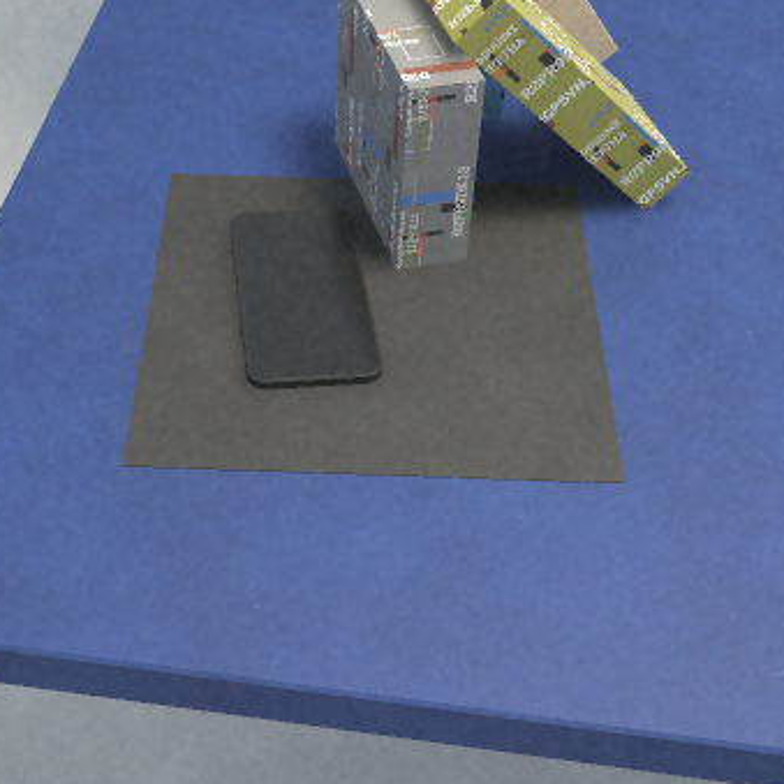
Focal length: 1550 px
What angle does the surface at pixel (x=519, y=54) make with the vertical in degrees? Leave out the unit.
0
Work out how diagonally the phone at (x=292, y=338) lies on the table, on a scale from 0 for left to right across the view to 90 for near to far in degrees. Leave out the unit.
82
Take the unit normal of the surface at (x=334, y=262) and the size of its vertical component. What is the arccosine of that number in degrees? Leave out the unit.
0
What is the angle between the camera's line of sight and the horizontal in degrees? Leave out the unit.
43
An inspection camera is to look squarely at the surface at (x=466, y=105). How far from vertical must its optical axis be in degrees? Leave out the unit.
90
